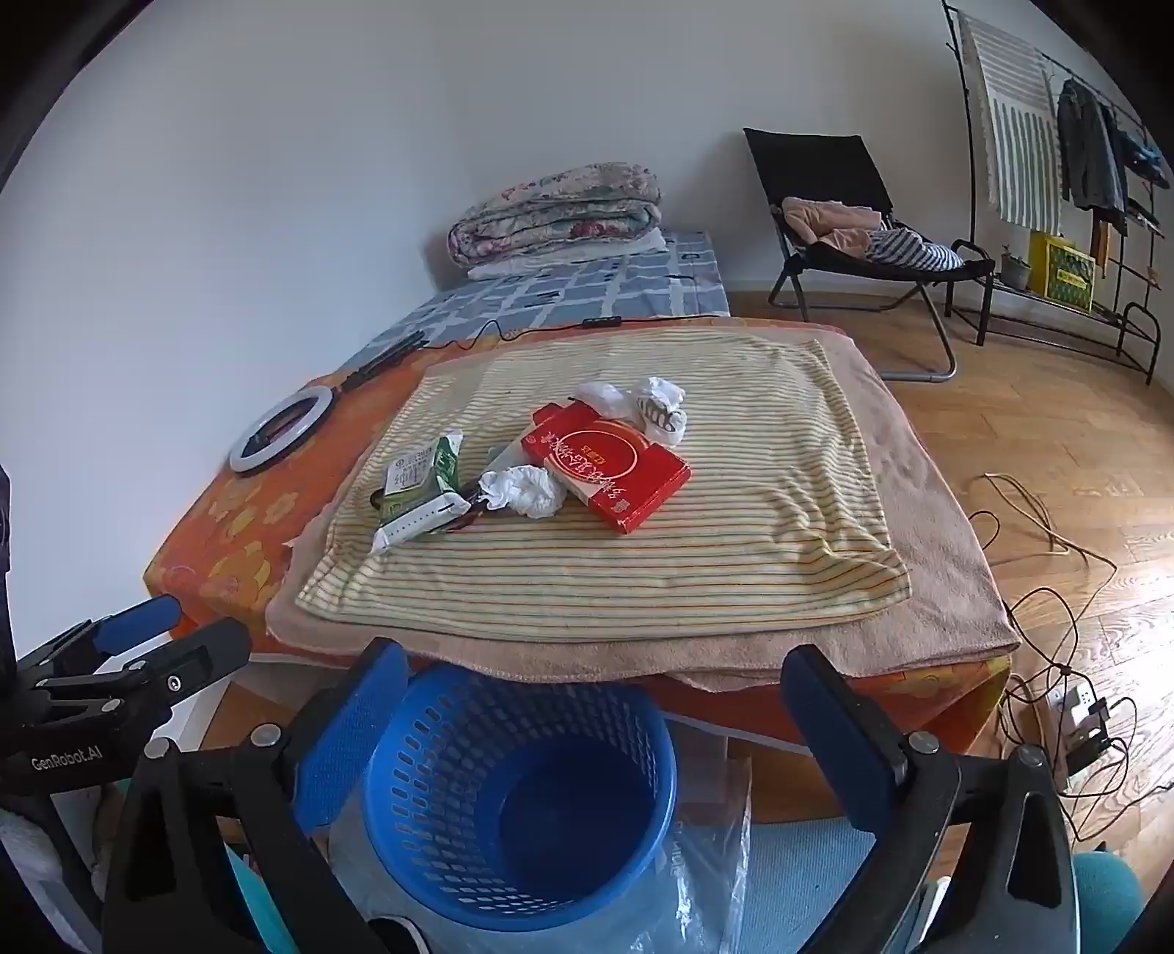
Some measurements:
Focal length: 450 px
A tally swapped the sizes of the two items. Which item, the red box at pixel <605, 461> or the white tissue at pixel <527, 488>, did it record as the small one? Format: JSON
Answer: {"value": "the red box"}
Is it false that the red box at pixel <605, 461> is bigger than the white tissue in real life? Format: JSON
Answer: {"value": "no"}
